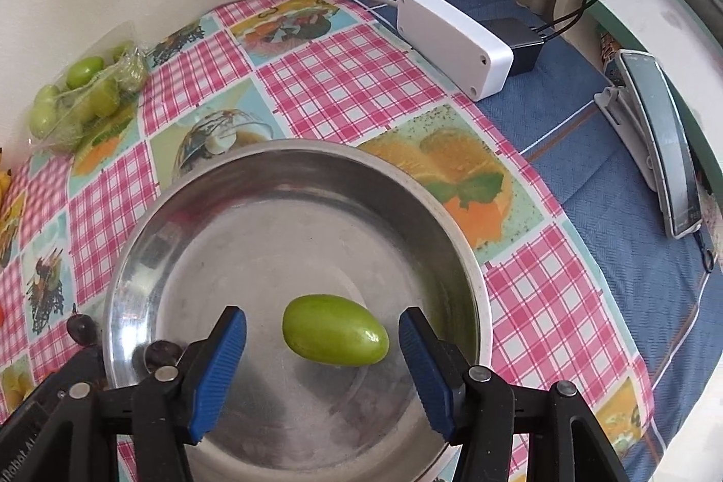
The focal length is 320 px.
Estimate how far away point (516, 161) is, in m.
0.188
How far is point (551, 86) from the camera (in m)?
0.204
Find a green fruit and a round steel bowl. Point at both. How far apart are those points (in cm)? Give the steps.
Green fruit: at (329, 329), depth: about 14.5 cm
Round steel bowl: at (312, 446), depth: about 15.3 cm
Gap in the image plane: about 8.1 cm
Depth gap = 15.3 - 14.5 = 0.8 cm
Distance = sqrt(gap in the image plane^2 + depth gap^2) = sqrt(8.1^2 + 0.8^2) = 8.1 cm
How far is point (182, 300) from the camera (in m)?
0.200
